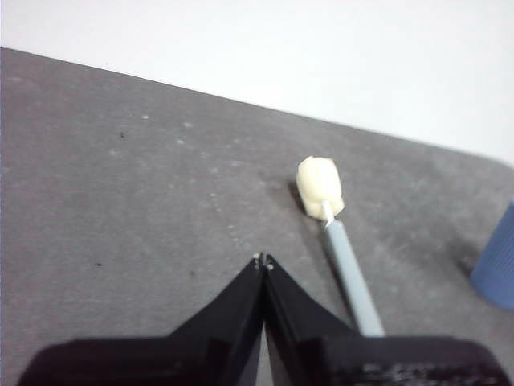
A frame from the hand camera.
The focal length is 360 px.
Query: In this wrist-cam shot, should you move up or down to point straight at the blue cup located at (493, 273)?
Result: down
Query: Identify whether the blue cup located at (493, 273) is left or right of the gripper in the image.
Result: right
Query: Robot self-check: advance 30 cm in gripper direction; still short of the blue cup located at (493, 273)?
Result: nope
